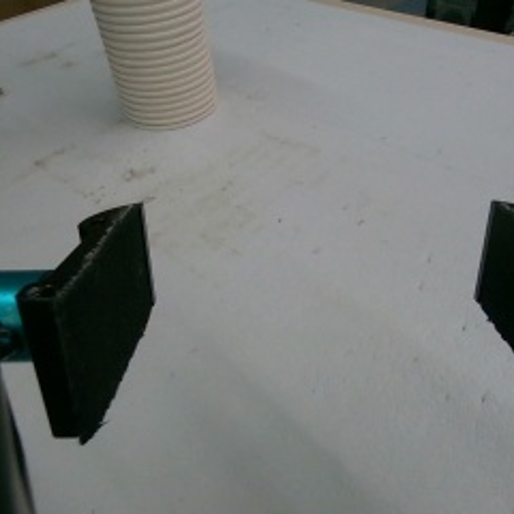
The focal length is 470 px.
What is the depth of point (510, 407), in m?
0.175
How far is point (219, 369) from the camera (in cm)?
19.4
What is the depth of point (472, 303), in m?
0.211
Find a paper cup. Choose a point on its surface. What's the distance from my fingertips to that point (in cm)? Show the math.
Where the fingertips would meet: pixel (314, 283), depth ≈ 11.2 cm
Paper cup: pixel (150, 28), depth ≈ 29.3 cm
Ahead = object depth - fingertip depth = 29.3 - 11.2 = 18.1 cm
Right of the fingertips ≈ -8.9 cm
Down from the fingertips ≈ -15.1 cm
Straight-line distance = √(ahead² + right² + down²) = √(18.1² + (-8.9)² + (-15.1)²) = 25.2 cm
